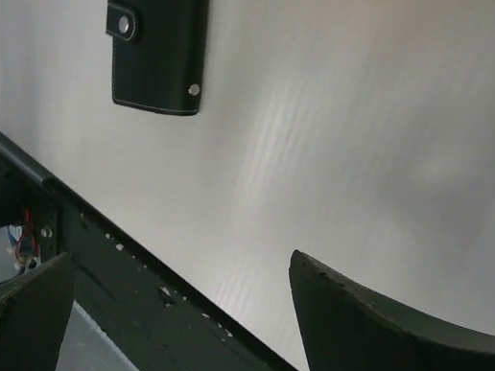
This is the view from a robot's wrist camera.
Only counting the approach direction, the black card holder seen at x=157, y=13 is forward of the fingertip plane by 15 centimeters.
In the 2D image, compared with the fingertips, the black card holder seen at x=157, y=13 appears higher.
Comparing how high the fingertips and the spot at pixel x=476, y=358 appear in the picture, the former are higher.
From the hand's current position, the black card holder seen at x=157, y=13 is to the left.
